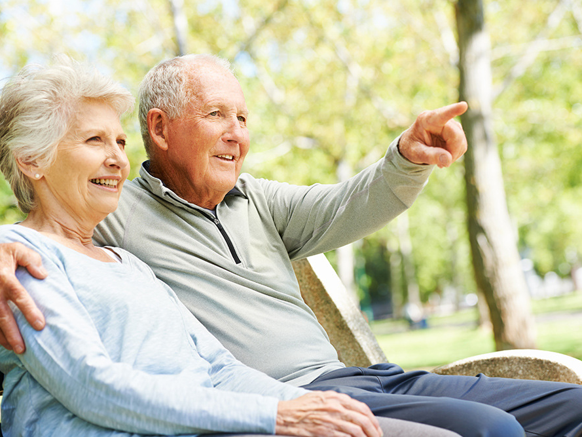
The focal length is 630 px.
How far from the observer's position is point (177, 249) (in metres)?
2.36

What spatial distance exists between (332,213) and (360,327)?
62 cm

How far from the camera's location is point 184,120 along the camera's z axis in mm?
2560

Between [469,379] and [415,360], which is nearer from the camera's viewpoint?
[469,379]

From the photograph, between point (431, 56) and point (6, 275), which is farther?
point (431, 56)

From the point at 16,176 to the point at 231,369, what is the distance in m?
0.92

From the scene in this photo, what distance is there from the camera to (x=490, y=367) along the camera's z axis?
270 cm

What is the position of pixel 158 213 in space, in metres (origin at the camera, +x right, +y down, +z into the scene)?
(-0.52, -0.02, 2.46)

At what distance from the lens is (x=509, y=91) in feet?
57.4

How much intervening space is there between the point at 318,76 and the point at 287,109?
1269mm

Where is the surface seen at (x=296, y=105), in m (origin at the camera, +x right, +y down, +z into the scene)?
(0.16, -2.99, 16.61)

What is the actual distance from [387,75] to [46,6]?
8.22m

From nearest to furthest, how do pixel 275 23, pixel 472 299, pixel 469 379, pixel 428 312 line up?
pixel 469 379, pixel 275 23, pixel 428 312, pixel 472 299

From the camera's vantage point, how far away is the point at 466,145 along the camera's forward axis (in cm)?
231

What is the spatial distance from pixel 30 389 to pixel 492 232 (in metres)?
6.96

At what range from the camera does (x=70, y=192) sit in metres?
1.99

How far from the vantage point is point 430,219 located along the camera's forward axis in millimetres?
31238

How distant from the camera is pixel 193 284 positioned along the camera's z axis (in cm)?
229

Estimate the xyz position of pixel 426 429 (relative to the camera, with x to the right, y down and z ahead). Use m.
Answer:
(0.38, 0.58, 1.74)

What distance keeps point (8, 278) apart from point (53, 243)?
241 mm

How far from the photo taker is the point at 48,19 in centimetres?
1167

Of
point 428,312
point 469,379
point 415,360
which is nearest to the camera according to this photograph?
point 469,379
